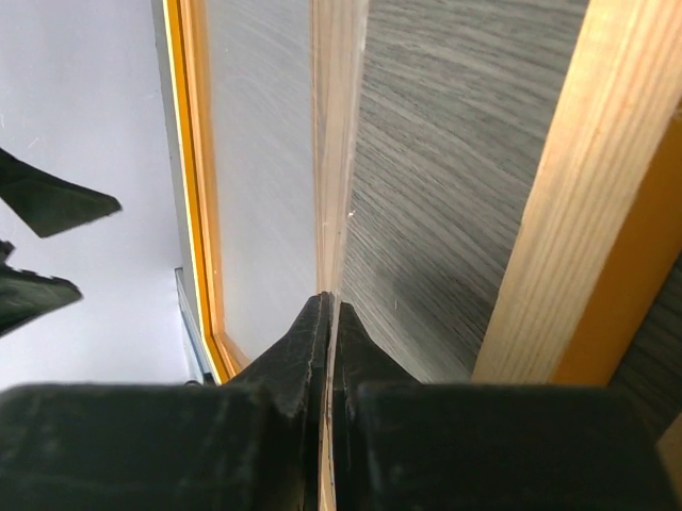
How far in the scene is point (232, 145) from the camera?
0.941 ft

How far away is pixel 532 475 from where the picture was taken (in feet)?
0.099

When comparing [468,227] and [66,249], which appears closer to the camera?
[468,227]

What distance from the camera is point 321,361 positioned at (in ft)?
0.306

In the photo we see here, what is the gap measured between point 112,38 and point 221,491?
0.617 m

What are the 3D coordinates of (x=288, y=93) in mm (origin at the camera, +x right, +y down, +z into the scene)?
(-22, -69, 194)

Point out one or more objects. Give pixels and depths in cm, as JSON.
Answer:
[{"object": "sheet", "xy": [258, 160], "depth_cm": 24.7}]

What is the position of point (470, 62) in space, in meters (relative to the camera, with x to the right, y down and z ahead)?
(0.028, -0.042, 0.101)

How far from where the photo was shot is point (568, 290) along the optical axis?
75 mm

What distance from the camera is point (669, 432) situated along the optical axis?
0.073 metres

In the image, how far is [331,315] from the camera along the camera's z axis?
0.417 ft

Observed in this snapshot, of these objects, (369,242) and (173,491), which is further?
(369,242)

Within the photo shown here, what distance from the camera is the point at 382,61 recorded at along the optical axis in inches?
5.12

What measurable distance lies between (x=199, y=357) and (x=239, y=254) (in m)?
0.387

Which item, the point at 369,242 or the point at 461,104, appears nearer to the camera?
the point at 461,104

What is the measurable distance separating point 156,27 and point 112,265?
0.361 metres

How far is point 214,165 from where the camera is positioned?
340mm
